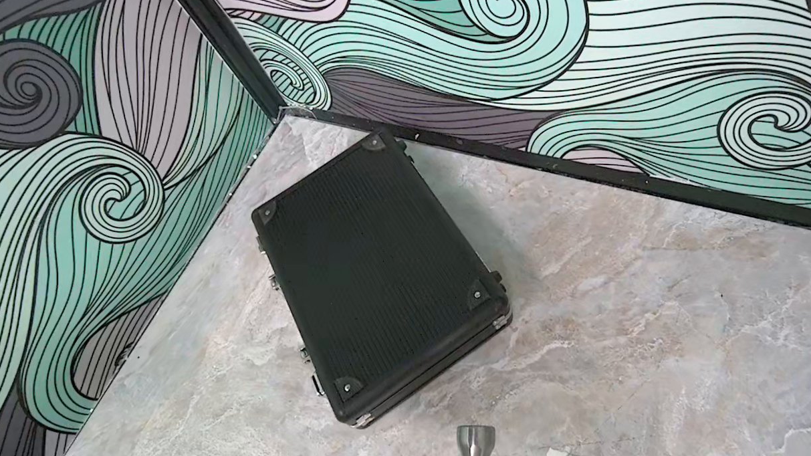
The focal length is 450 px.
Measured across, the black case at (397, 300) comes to 21cm.
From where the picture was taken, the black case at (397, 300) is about 49cm away.
